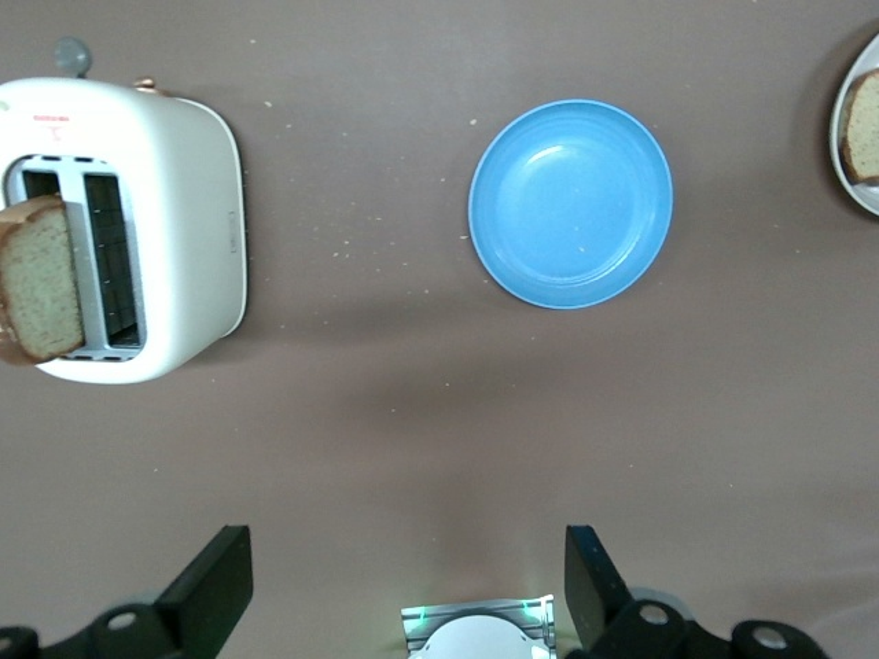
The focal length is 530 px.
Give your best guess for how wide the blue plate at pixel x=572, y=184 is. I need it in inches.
7.8 in.

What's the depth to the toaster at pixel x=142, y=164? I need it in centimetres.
36.6 cm.

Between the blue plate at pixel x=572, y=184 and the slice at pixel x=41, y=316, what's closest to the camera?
The slice.

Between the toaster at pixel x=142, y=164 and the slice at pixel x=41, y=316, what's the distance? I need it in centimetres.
12.4 cm.

